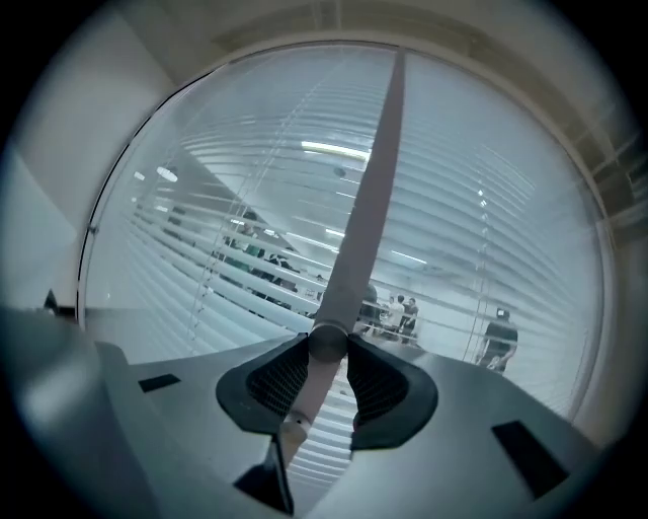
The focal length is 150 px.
Where in the image do you see a small round knob, and how far from the camera (in centimetres)?
Answer:
<326, 342>, 10.5 centimeters
Please tell me the depth of pixel <197, 154> as seen from the camera. Give it in centimetres. Use a full sentence.
Answer:
Pixel <197, 154> has a depth from the camera of 21.9 centimeters.
Tell me the distance between pixel <399, 266> and pixel <346, 304>. Give it in centimetres. Use a full sentence.
Answer:
Taking depth into account, pixel <399, 266> and pixel <346, 304> are 5.7 centimeters apart.
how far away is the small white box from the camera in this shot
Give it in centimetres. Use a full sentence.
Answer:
I can't see the small white box here.
Give the pixel coordinates of a post.
Answer:
<371, 203>
